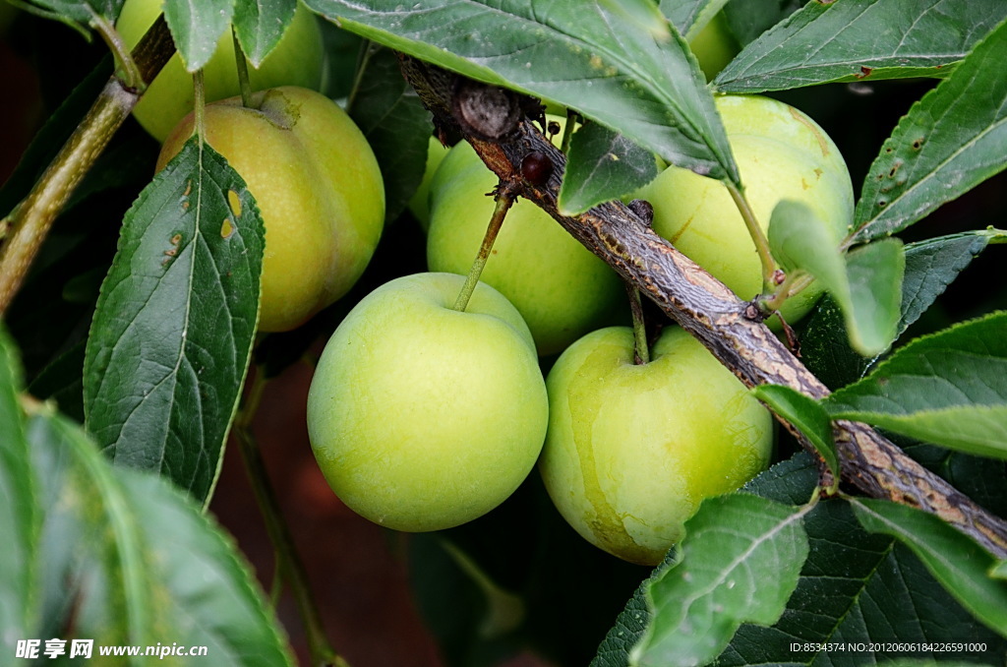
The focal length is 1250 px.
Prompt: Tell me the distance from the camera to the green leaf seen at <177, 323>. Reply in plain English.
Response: Along the camera's viewing axis, the green leaf seen at <177, 323> is 230 millimeters out.

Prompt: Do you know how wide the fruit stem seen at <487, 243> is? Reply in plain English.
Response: The width of the fruit stem seen at <487, 243> is 2 millimeters.

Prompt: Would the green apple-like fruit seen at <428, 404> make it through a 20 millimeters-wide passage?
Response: No

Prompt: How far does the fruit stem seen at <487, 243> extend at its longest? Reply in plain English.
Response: Physically, the fruit stem seen at <487, 243> is about 26 millimeters in length.

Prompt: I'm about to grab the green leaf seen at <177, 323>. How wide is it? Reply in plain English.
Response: The estimated width of the green leaf seen at <177, 323> is 29 millimeters.

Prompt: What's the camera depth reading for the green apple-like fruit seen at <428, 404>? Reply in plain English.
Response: Seen from the camera, the green apple-like fruit seen at <428, 404> lies at a depth of 232 millimeters.

